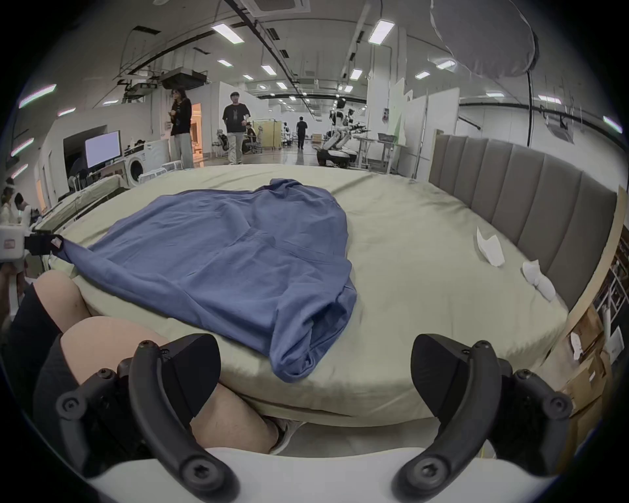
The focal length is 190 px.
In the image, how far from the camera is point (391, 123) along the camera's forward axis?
3227 millimetres

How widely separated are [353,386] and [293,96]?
858.3 centimetres

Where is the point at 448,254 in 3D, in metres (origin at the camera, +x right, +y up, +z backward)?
(0.274, -0.005, -0.318)

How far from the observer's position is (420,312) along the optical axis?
0.661ft

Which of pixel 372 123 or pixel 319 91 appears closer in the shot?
pixel 372 123

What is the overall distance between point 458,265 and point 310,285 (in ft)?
0.951

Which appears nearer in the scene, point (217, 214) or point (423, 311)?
point (423, 311)

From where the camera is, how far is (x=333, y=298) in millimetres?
196

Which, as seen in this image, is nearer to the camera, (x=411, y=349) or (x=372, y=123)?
(x=411, y=349)

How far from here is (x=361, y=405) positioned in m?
0.133

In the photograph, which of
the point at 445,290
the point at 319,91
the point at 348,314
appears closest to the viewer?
the point at 348,314

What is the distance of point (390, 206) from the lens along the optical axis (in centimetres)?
51.0

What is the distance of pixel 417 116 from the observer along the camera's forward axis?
8.586 ft

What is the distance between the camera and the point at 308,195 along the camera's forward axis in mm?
470

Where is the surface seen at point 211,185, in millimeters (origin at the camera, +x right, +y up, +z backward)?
(-399, 259, -625)

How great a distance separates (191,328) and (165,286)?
0.082 meters

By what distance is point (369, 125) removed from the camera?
4.846 meters

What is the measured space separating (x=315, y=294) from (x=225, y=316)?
0.104 meters

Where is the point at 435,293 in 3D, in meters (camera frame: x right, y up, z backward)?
(0.173, -0.060, -0.227)

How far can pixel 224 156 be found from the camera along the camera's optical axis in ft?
18.505

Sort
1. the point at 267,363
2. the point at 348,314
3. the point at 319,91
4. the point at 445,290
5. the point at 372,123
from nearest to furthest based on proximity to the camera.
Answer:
1. the point at 267,363
2. the point at 348,314
3. the point at 445,290
4. the point at 372,123
5. the point at 319,91

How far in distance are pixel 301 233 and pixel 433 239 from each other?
29.0 centimetres

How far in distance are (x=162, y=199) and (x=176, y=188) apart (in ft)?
0.546
